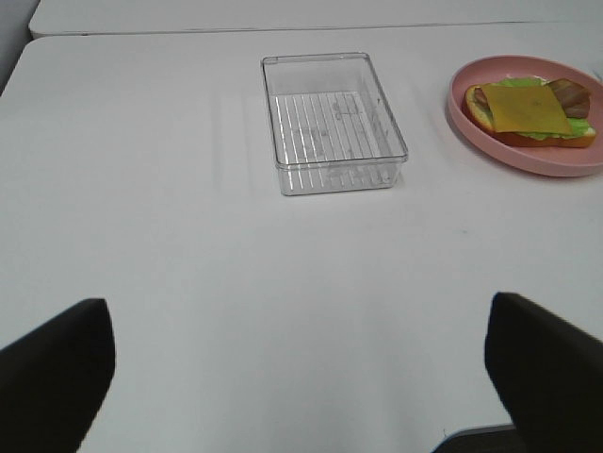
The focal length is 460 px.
1. Looking at this photo, what's the depth of the point at (x=280, y=61) (mm)?
565 mm
2. The point at (x=254, y=168) or the point at (x=84, y=15), farther from camera?
the point at (x=84, y=15)
3. At what distance from the camera does the point at (x=231, y=176) appear (mm)?
497 mm
4. Checking: how far is the point at (x=587, y=217) from my camera right now (mm)?
474 mm
